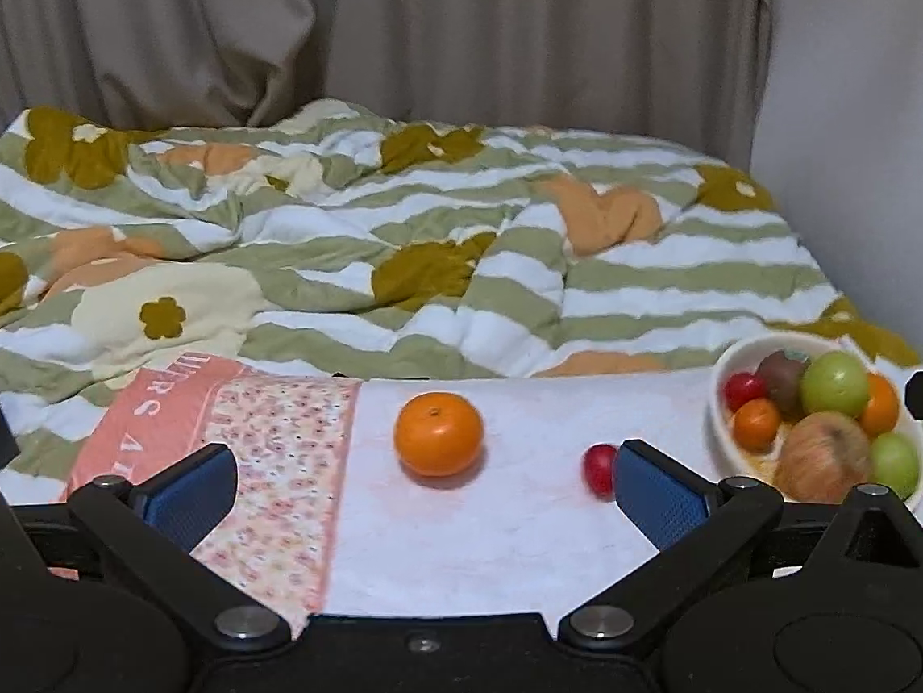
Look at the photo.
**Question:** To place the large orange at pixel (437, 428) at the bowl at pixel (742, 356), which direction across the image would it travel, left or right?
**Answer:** Right

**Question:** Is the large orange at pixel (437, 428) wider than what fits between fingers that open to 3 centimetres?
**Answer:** Yes

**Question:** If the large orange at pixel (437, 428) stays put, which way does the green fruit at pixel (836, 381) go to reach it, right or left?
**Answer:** Left

